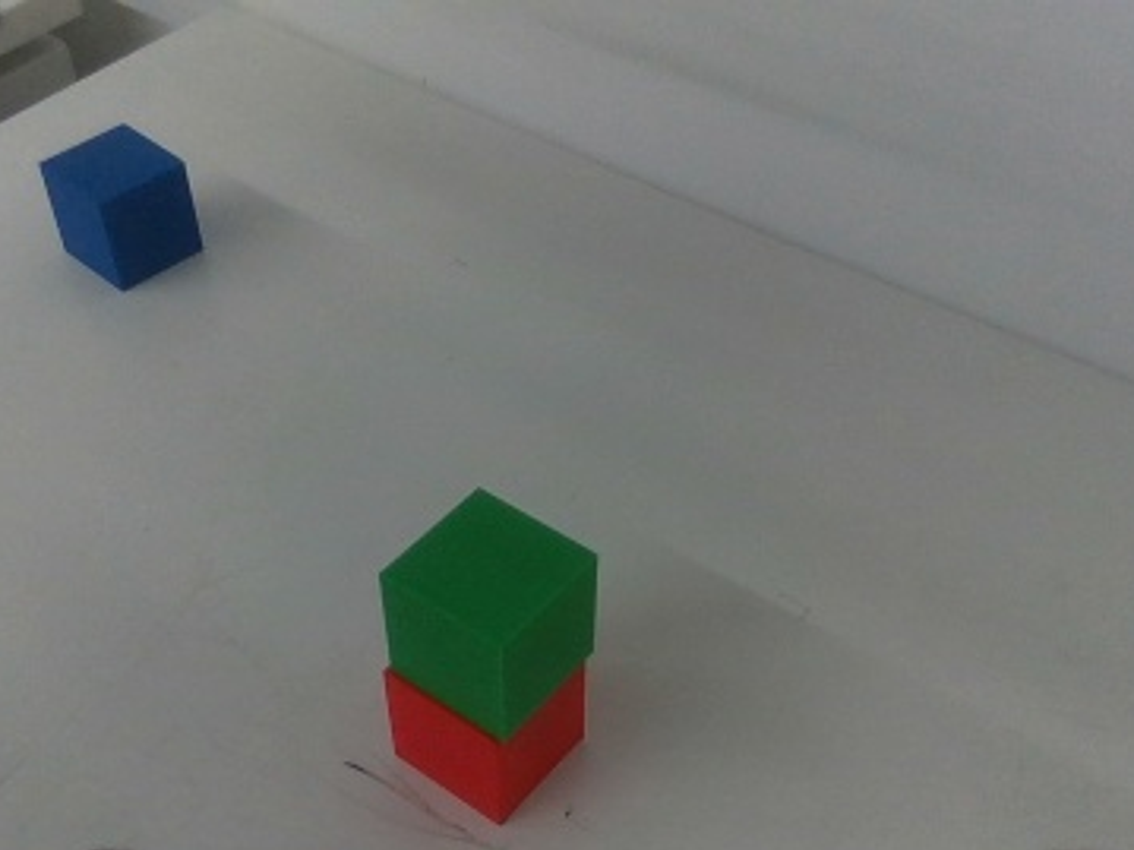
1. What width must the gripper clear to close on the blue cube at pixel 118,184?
about 7.1 centimeters
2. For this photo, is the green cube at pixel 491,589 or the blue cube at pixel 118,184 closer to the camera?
the green cube
